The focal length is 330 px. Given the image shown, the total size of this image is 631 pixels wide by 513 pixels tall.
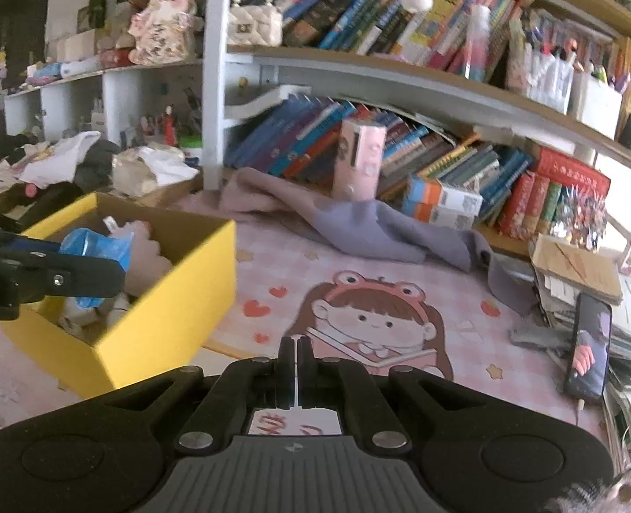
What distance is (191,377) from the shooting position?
0.08 m

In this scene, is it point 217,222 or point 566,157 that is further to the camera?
point 566,157

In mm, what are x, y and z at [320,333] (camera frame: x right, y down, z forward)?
(6, 92, 384)

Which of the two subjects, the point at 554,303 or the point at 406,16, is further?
the point at 406,16

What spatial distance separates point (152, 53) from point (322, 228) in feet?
1.73

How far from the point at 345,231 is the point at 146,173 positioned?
35.9cm

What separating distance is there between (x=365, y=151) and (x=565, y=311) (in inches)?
16.82

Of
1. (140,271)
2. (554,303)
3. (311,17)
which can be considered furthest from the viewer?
(311,17)

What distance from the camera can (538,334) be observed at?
39.1 cm

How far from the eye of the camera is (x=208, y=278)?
1.054 ft

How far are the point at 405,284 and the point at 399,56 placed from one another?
423 mm

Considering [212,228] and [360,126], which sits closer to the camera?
[212,228]

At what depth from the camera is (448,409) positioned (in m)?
0.07

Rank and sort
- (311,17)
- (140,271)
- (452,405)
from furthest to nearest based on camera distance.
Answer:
1. (311,17)
2. (140,271)
3. (452,405)

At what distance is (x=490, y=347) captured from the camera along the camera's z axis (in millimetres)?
392

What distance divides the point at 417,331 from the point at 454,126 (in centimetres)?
45.8

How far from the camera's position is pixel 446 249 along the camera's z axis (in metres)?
0.54

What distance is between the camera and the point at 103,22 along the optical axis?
786 mm

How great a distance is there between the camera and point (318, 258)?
0.53 meters

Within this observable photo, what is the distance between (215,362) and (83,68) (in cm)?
100.7

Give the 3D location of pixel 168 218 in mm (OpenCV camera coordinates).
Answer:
(-176, -47, 367)

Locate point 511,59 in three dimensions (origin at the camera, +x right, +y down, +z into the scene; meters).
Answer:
(0.365, -0.359, 0.441)

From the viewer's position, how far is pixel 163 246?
38.9 cm
